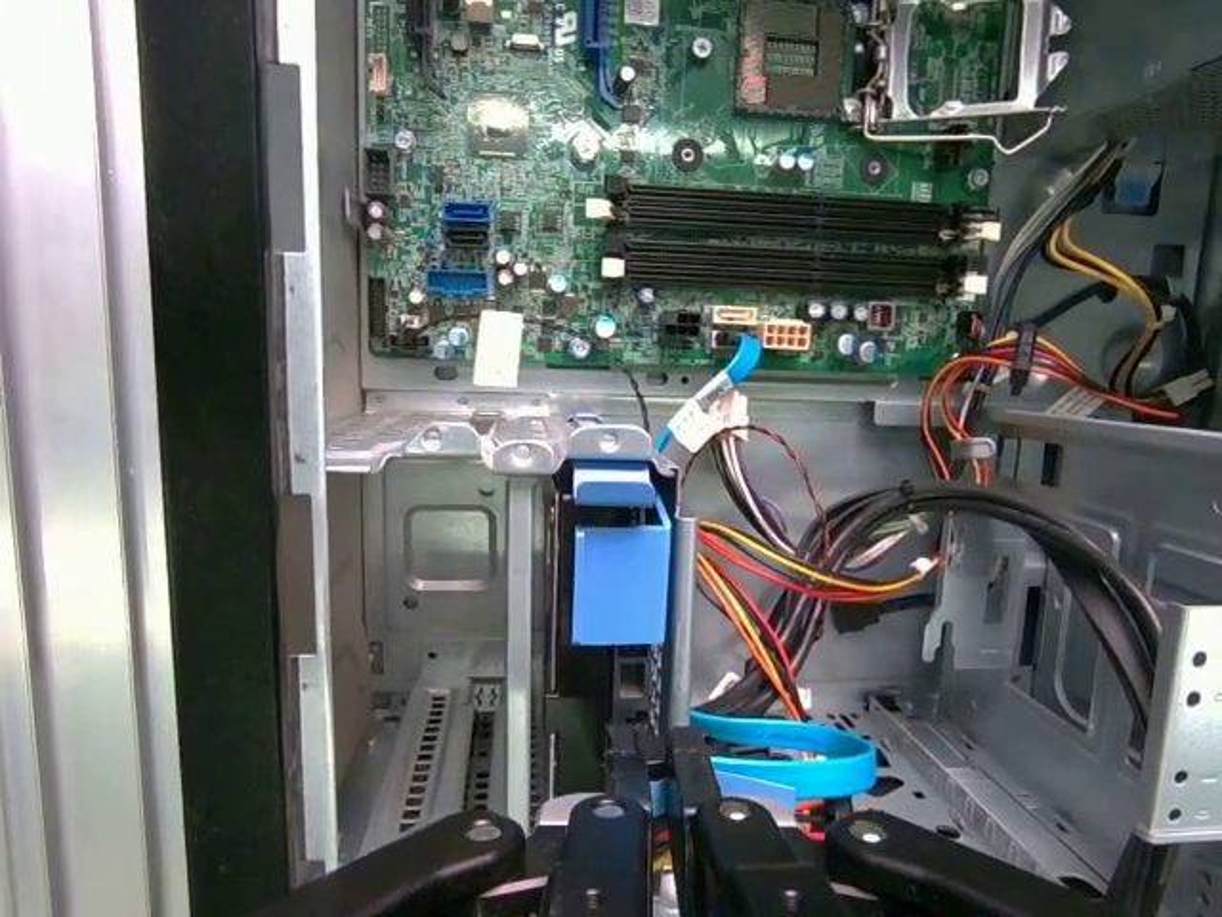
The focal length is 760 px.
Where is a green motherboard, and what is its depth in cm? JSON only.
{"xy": [516, 113], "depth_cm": 27.9}
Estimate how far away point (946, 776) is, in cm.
27.2
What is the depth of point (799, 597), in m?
0.273
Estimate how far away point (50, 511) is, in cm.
29.8
